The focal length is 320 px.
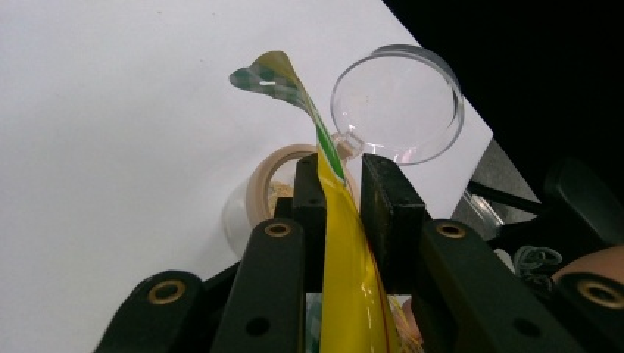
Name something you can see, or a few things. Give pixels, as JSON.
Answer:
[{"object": "tan-rimmed cup", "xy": [273, 183]}]

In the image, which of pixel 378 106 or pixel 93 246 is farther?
pixel 93 246

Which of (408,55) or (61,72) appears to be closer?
(408,55)

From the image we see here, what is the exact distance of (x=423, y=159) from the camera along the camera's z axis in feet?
0.66

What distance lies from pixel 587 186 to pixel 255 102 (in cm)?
40.1

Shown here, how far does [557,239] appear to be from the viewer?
0.40m

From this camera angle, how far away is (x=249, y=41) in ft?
1.09

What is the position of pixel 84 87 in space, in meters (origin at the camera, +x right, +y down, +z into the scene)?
(-0.180, -0.071, 0.252)

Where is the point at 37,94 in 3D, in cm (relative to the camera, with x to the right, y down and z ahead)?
(-20.4, -6.1, 23.7)

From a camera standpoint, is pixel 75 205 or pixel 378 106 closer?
pixel 378 106

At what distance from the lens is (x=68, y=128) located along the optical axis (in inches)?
9.43

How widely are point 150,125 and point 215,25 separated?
128mm

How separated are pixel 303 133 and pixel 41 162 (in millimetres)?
217

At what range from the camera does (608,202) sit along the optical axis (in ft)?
1.25

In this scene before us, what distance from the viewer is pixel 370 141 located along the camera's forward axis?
219 millimetres

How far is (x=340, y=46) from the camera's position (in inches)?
15.37

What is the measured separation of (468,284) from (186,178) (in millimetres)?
250

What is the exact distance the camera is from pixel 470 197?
1384 mm
